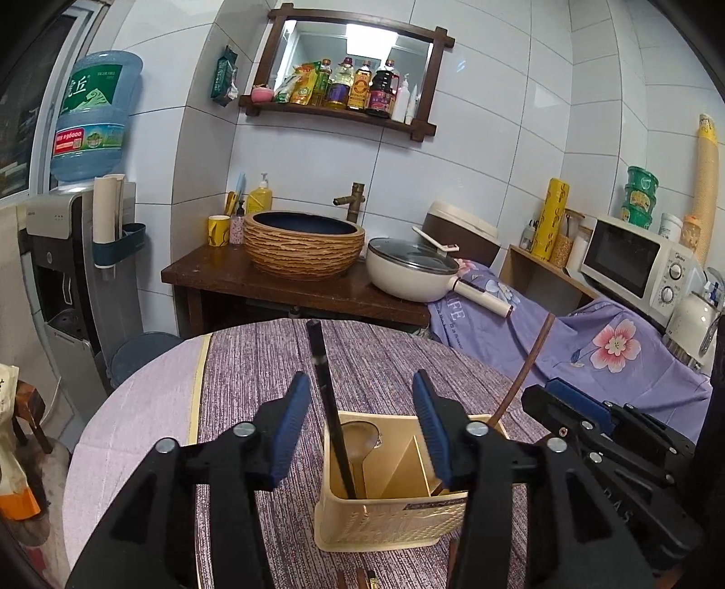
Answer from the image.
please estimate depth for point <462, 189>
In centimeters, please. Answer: Maybe 105.3 cm.
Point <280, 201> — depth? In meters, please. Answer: Somewhere near 1.035 m.
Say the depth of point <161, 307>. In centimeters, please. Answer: It's about 76.9 cm away.
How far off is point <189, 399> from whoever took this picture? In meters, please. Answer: Roughly 0.315 m.
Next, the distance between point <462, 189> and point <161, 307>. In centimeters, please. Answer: Around 124.3 cm.
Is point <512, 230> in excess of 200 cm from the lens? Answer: no
